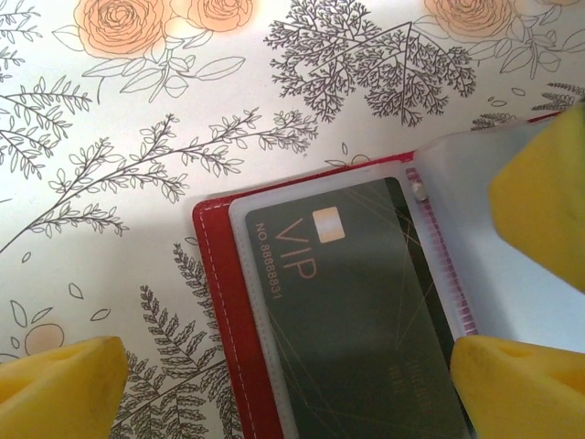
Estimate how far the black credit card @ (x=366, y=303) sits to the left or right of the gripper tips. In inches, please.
Maybe 0.8 in to the right.
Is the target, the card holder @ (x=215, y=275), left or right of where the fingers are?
Left!
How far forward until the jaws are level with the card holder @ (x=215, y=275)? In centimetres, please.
2.8 cm ahead.
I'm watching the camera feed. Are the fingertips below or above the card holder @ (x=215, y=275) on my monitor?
In the photo, the fingertips are below the card holder @ (x=215, y=275).
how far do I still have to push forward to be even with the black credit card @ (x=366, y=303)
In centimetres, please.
About 2.0 cm, forward only.
